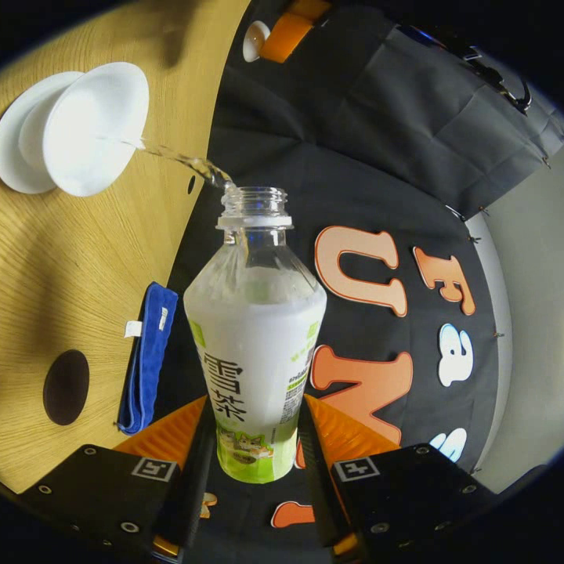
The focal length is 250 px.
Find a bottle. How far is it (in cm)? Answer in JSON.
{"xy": [254, 298], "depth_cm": 8.1}
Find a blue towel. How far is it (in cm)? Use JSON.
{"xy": [160, 296], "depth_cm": 46.6}
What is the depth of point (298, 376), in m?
0.097
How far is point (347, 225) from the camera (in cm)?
71.4
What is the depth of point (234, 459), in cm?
12.1
